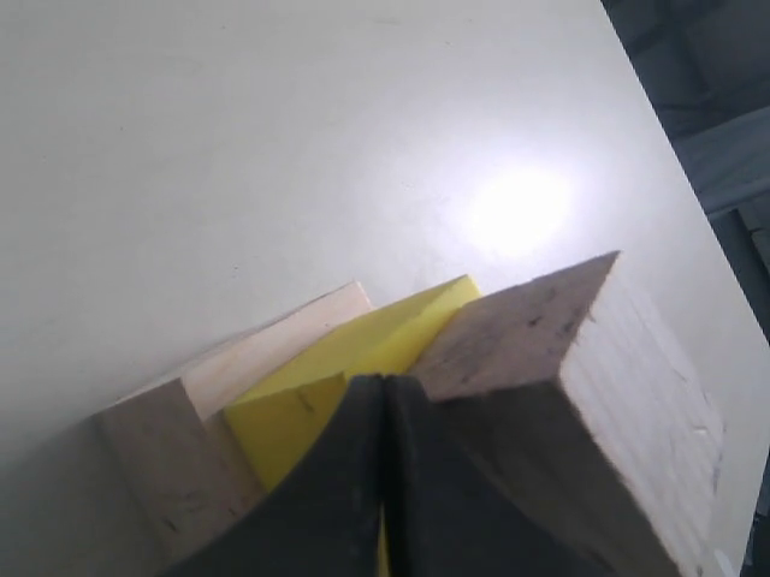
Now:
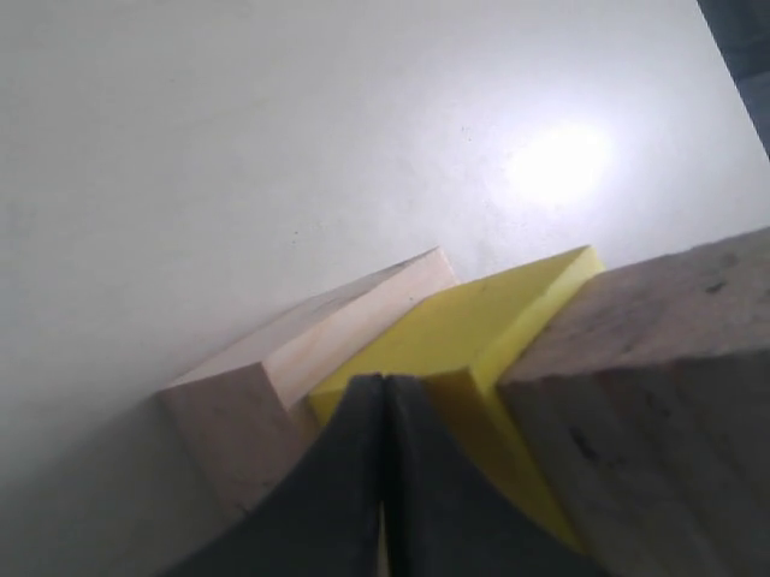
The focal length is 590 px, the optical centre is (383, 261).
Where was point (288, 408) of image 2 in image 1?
[204, 419]
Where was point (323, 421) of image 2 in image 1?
[236, 431]
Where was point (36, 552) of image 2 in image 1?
out of view
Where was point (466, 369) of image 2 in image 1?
[341, 374]
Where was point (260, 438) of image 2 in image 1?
[181, 450]
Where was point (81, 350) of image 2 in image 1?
[20, 374]
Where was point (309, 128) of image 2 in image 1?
[252, 173]
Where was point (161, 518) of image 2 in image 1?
[91, 535]
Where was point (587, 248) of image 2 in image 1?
[465, 276]
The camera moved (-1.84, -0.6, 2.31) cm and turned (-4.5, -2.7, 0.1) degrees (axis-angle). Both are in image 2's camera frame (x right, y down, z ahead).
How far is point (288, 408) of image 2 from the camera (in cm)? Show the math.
Same point in image 1: (204, 419)
Lens distortion: small
With the camera's turn undone = (204, 419) rotated by (4.5, 2.7, -0.1) degrees = (237, 369)
Parallax in x = 237 - 288 = -51 px
Pixels from centre = 237 - 383 = -146 px
Depth = (focal length * move right - pixels from centre * move ahead) / parallax = (590 * (-1.84) - (-146) * 2.31) / (-51) = (-1085.6 - (-337.26)) / (-51) = -748.34 / (-51) = 14.7 cm
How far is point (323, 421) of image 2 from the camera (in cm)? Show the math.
Same point in image 1: (236, 431)
Lens distortion: small
With the camera's turn undone = (236, 431) rotated by (4.5, 2.7, -0.1) degrees = (268, 381)
Parallax in x = 268 - 323 = -55 px
Pixels from centre = 268 - 383 = -115 px
Depth = (focal length * move right - pixels from centre * move ahead) / parallax = (590 * (-1.84) - (-115) * 2.31) / (-55) = (-1085.6 - (-265.65)) / (-55) = -819.95 / (-55) = 14.9 cm
